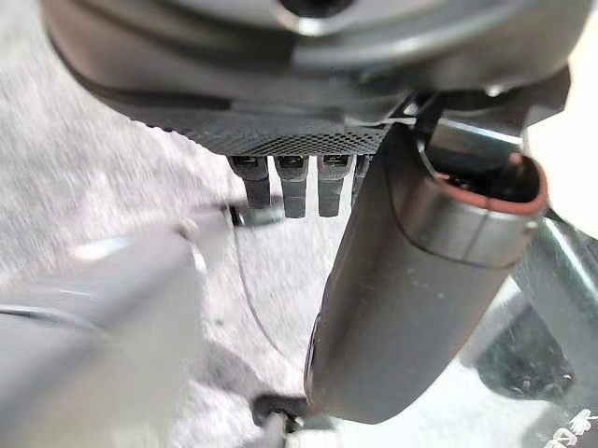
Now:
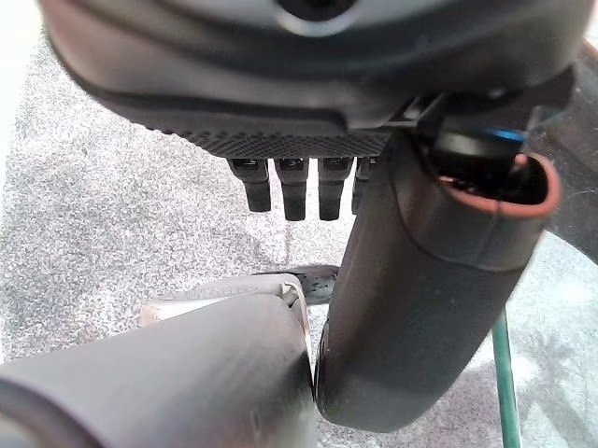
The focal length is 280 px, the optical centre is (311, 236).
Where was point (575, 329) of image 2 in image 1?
hidden
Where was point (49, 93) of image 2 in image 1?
out of view
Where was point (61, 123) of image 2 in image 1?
out of view
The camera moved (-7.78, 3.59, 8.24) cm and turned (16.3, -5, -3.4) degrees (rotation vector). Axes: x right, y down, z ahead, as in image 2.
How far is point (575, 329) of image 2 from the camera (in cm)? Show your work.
Match in image 1: hidden, so can't triangulate
Depth by eye ≈ 53.3 cm
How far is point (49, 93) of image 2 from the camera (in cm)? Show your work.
Match in image 1: out of view, so can't triangulate
Depth by eye ≈ 56.2 cm
